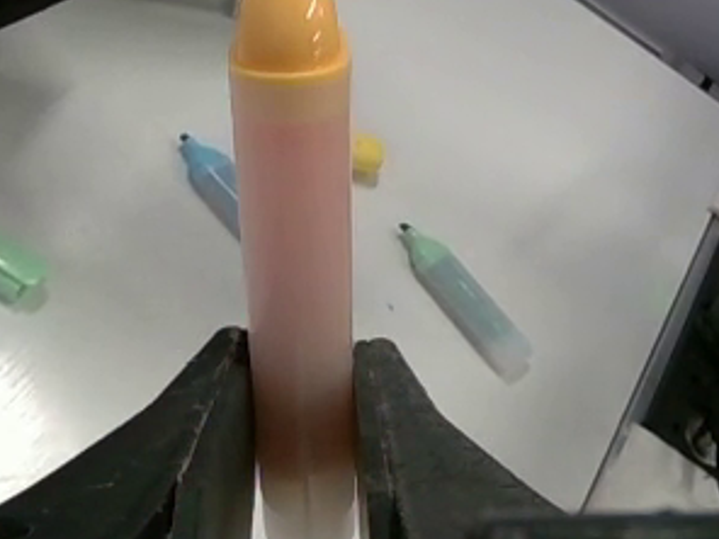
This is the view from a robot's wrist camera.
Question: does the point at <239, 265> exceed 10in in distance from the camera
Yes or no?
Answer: Yes

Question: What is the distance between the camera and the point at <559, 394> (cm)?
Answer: 52.5cm

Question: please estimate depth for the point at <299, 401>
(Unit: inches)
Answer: 4.4in

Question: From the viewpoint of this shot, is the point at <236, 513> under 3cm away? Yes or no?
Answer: No

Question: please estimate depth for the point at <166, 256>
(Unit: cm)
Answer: 48.1cm

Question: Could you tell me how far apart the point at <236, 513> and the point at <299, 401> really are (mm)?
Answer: 33mm

